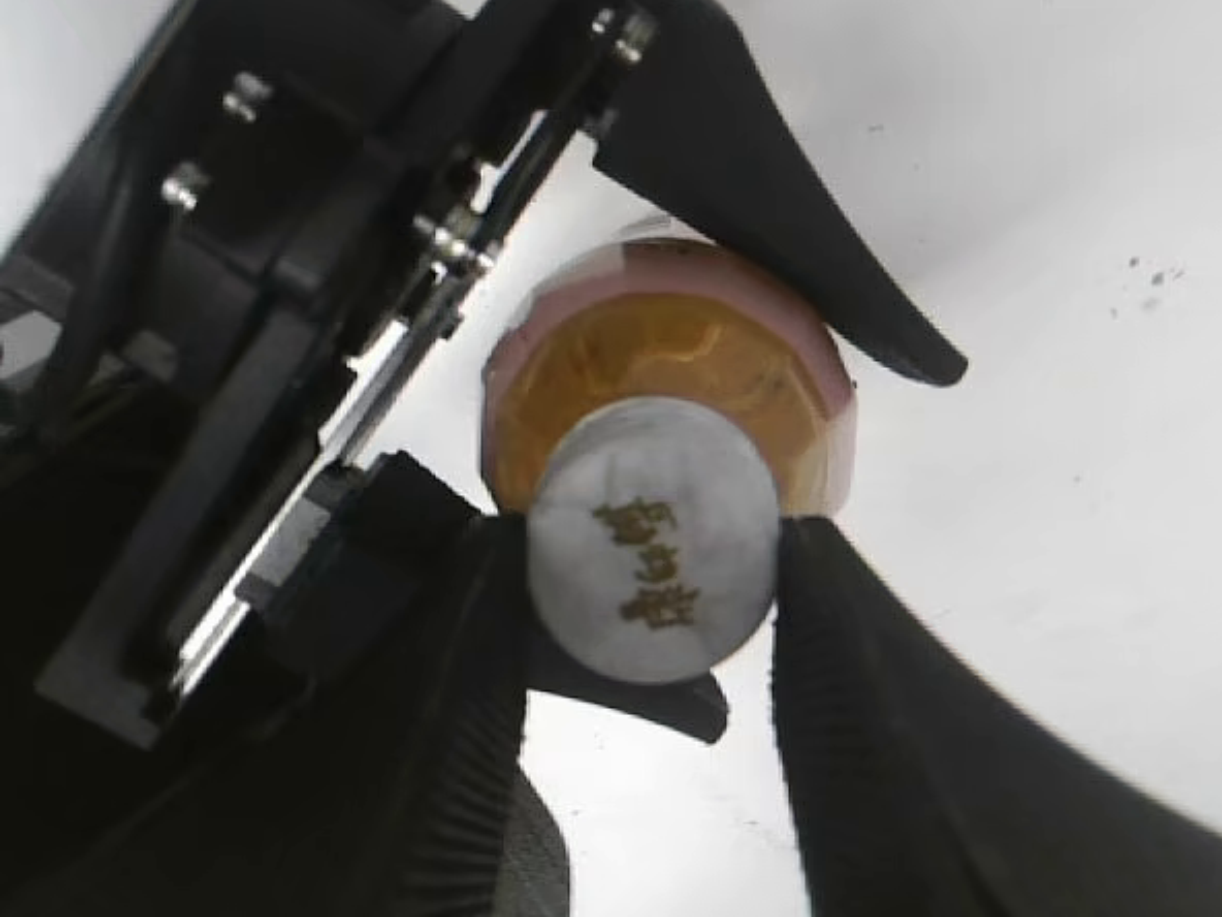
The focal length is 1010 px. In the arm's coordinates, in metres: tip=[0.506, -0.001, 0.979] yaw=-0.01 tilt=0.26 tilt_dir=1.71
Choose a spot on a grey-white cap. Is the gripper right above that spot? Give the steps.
Grey-white cap: pixel (653, 519)
Going straight down, the gripper lands at: (655, 596)
Gap right in the image ≈ 0.000 m
Gap up in the image ≈ 0.012 m
Image right, in the arm's axes = (cos(yaw), sin(yaw)) = (cos(-0.01), sin(-0.01)) = (1.000, -0.010)
Image up, in the arm's axes = (-sin(yaw), cos(yaw)) = (0.010, 1.000)
Move = gap right · image right + gap up · image up = 0.000 · (1.000, -0.010) + 0.012 · (0.010, 1.000) = (0.000, 0.012) m
New position = tip + move = (0.506, -0.001) + (0.000, 0.012) = (0.506, 0.011) m
Distance to move = √(0.000² + 0.012²) = 0.012 m
Lined up (within 0.02 m)? 0.012 < 0.02, so yes
